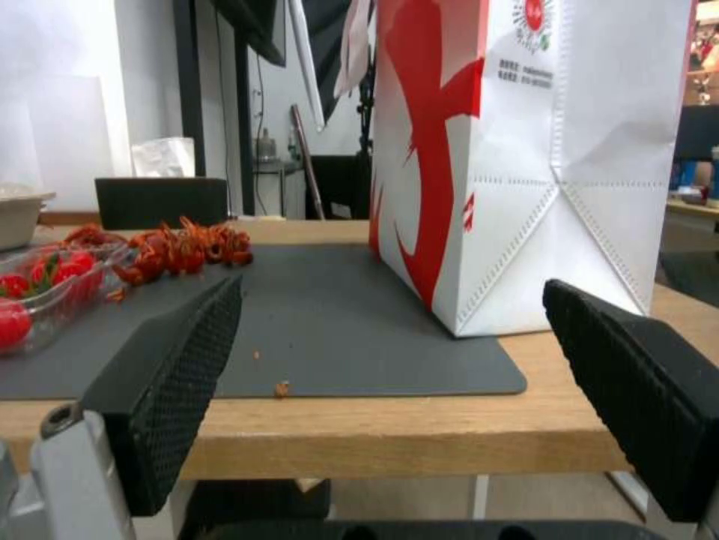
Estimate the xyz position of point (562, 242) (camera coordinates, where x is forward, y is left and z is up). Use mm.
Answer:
(300, -167, 17)

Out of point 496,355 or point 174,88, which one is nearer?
point 496,355

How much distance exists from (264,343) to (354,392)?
95 millimetres

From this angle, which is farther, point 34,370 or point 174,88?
point 174,88

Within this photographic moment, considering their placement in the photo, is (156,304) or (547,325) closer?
(547,325)

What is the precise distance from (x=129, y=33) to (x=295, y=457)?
883 millimetres

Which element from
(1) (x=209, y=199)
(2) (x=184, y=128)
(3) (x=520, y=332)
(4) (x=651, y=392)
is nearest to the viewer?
(4) (x=651, y=392)

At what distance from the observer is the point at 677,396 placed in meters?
0.071

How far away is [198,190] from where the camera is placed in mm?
725

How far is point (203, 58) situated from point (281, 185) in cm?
83.4

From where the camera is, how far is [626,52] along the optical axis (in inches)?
11.23

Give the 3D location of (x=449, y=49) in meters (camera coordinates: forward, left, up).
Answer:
(0.282, -0.068, 0.130)

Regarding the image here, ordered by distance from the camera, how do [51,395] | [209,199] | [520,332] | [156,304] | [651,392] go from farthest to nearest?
[209,199]
[156,304]
[520,332]
[51,395]
[651,392]

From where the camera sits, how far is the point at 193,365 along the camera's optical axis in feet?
0.297

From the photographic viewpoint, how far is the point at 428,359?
0.881ft

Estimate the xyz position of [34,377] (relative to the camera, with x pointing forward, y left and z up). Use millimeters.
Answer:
(246, 226, -55)

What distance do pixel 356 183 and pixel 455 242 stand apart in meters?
2.364

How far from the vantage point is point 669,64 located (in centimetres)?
29.3

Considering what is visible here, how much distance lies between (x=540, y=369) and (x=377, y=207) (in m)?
0.260

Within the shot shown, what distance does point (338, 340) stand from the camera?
0.296m

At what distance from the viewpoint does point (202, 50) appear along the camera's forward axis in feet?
3.389

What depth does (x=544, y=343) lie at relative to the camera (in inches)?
11.49

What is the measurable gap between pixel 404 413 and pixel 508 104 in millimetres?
187
